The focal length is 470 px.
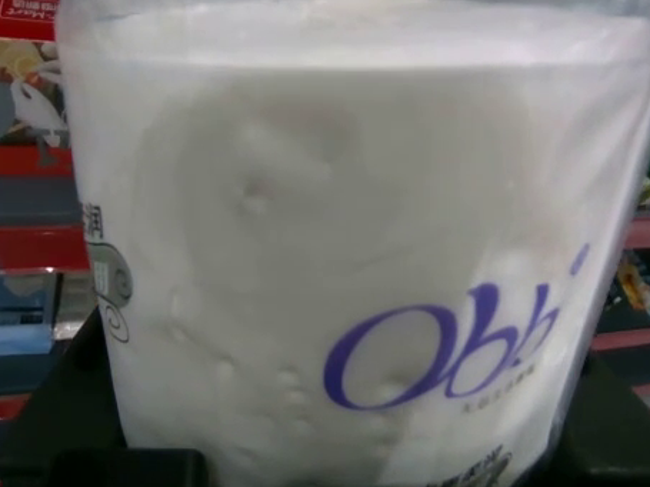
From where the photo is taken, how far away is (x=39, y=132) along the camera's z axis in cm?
32.0

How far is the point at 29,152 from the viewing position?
0.33 m

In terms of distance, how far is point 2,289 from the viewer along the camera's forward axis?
2.140ft

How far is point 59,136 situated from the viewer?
328 mm

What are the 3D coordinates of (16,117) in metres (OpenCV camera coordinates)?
(-0.215, -0.088, 0.306)

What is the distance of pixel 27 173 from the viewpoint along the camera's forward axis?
34.7 cm

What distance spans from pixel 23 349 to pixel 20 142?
45.1 centimetres

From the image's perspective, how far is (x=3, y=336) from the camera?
62.7 cm

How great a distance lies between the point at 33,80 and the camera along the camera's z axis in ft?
0.95

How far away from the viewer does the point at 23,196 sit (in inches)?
13.38

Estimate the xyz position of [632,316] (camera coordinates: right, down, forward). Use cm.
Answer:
(64.7, 15.6, 107.4)

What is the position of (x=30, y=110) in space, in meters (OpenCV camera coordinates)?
(-0.204, -0.092, 0.305)

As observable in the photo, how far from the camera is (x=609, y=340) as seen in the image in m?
1.04
